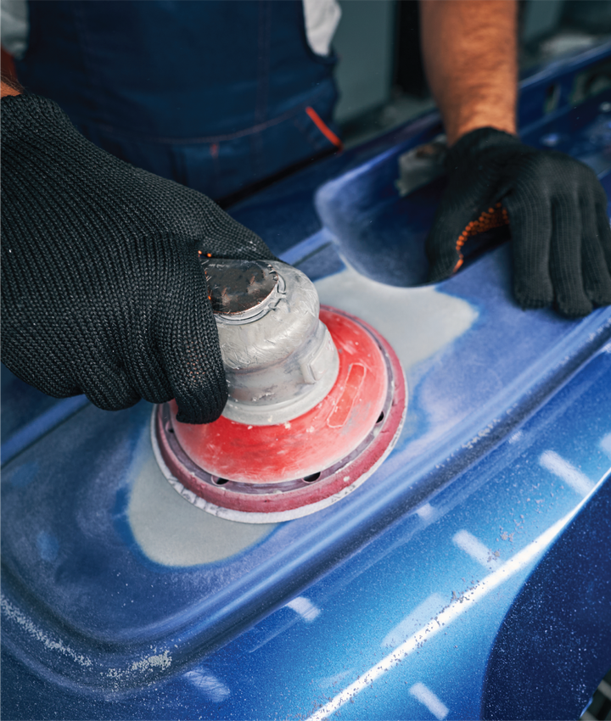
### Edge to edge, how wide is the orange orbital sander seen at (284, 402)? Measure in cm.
14.0 cm

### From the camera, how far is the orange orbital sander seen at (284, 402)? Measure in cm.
38.8 cm

